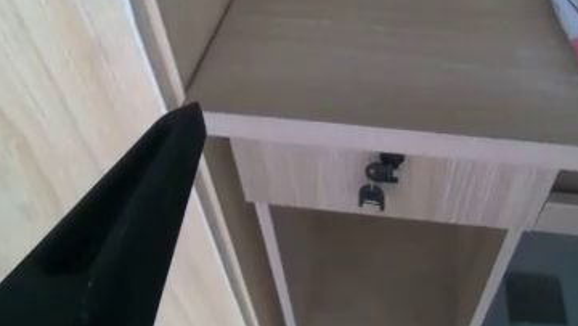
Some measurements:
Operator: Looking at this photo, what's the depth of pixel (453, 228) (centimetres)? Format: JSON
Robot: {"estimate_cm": 98.5}
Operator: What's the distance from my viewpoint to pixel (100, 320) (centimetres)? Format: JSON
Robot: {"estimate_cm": 8.7}
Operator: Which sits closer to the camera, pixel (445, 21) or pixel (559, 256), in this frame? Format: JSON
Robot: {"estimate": "pixel (445, 21)"}
